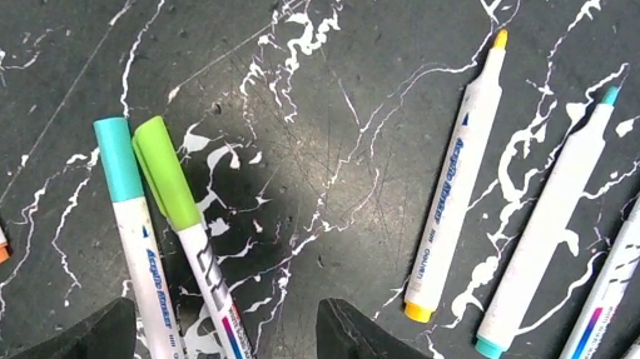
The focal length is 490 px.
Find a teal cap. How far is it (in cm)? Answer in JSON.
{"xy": [114, 139], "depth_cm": 18.0}
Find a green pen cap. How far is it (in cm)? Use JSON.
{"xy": [155, 153], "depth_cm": 17.9}
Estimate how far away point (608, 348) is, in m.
0.207
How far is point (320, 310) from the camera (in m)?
0.144
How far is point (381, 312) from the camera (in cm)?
20.3
